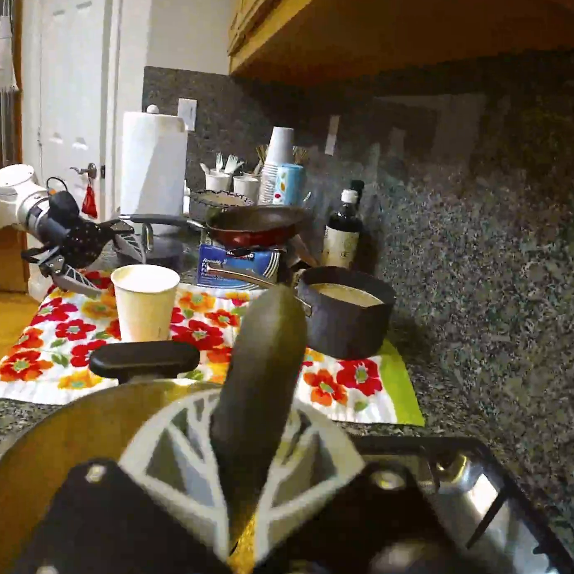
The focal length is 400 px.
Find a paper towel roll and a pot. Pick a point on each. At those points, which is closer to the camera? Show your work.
Paper towel roll: pixel (152, 138), depth ~ 91.6 cm
Pot: pixel (347, 329), depth ~ 56.3 cm
Comparison: 56.3 < 91.6
Answer: pot
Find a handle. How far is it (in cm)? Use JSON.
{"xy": [244, 275], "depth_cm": 59.8}
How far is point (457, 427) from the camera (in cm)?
47.9
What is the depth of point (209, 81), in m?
1.445
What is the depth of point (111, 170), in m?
1.669
